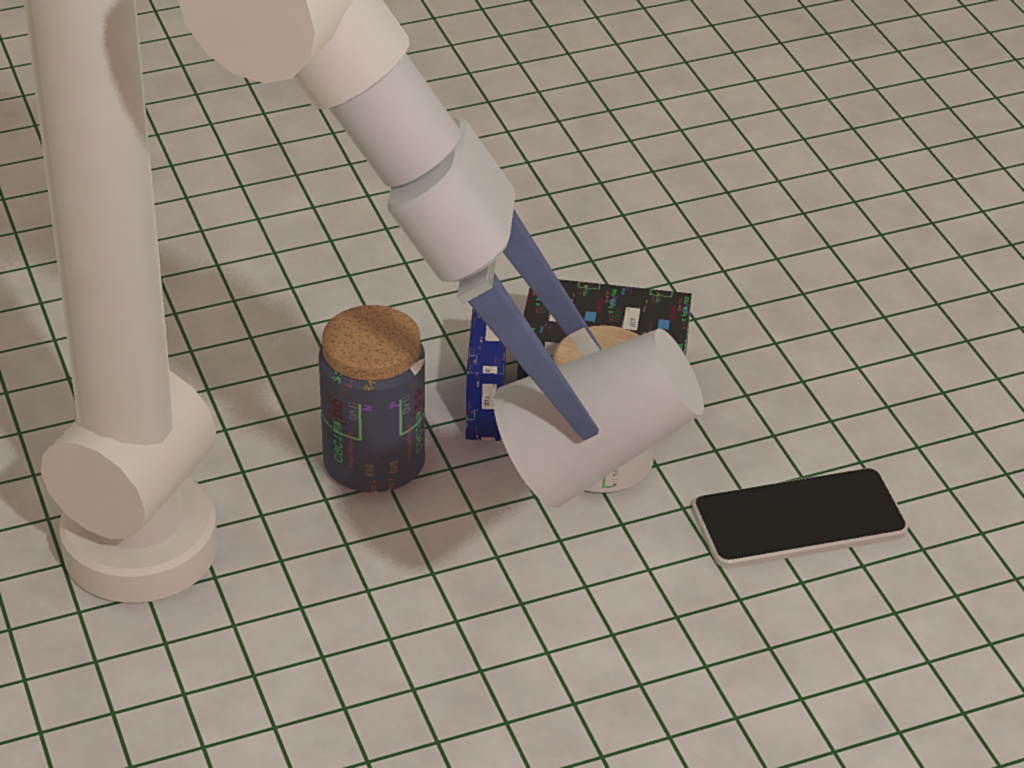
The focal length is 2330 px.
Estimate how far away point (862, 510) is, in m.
1.760
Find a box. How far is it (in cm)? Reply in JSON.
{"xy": [483, 380], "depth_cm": 177.9}
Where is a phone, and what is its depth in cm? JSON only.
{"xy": [799, 517], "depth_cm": 175.3}
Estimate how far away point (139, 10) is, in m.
2.271
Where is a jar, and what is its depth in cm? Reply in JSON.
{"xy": [372, 398], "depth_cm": 170.3}
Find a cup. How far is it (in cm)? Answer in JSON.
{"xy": [619, 401], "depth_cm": 138.0}
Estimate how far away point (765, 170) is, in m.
2.096
